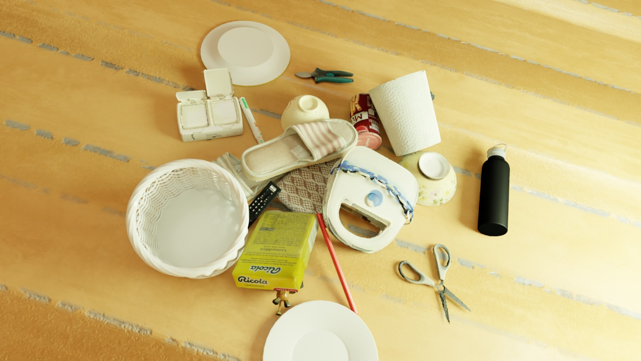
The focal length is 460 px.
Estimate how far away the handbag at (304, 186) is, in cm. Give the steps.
Edge pixels: (277, 199), (339, 158)
Physical size across the line of sight ~ 16.1 cm
Size in the image = sqrt((339 - 277)**2 + (199 - 158)**2) = 74 px
Depth = focal length * physical size / size in the image = 460 * 16.1 / 74 = 100.1 cm
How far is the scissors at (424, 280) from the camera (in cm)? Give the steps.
Edge pixels: (436, 244), (469, 311)
Physical size across the line of sight ~ 15.2 cm
Size in the image = sqrt((469 - 436)**2 + (311 - 244)**2) = 75 px
Depth = focal length * physical size / size in the image = 460 * 15.2 / 75 = 93.2 cm
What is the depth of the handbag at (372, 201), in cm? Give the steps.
Edge pixels: (391, 160), (345, 244)
Physical size across the line of sight ~ 19.6 cm
Size in the image = sqrt((391 - 345)**2 + (244 - 160)**2) = 96 px
Depth = focal length * physical size / size in the image = 460 * 19.6 / 96 = 93.9 cm
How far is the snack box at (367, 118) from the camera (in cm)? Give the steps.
Edge pixels: (356, 94), (373, 150)
Physical size across the line of sight ~ 13.6 cm
Size in the image = sqrt((373 - 356)**2 + (150 - 94)**2) = 59 px
Depth = focal length * physical size / size in the image = 460 * 13.6 / 59 = 106.0 cm
